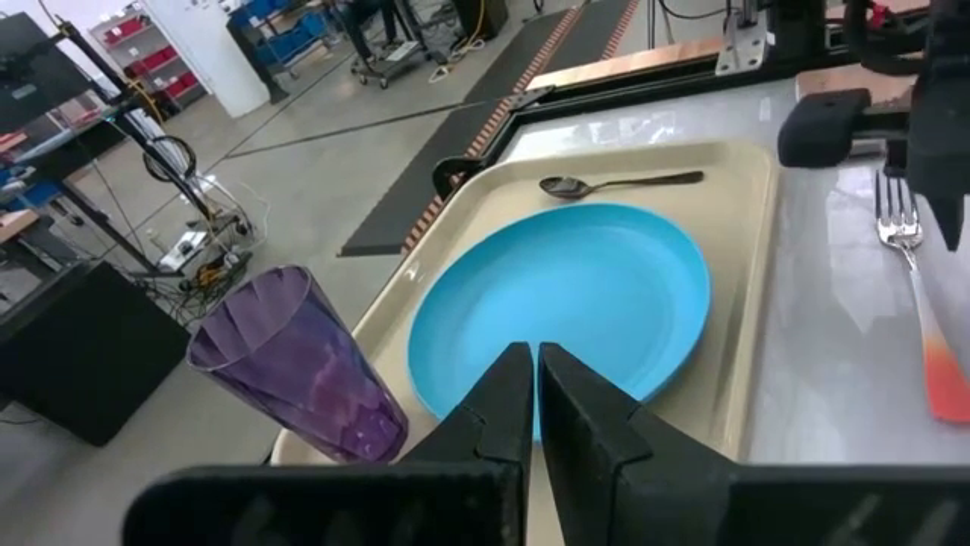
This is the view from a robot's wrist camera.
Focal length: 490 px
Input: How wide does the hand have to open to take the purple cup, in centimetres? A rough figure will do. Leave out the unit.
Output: 8
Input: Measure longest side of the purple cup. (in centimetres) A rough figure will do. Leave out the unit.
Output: 17
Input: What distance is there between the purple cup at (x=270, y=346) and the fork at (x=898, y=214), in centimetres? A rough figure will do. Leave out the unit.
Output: 46
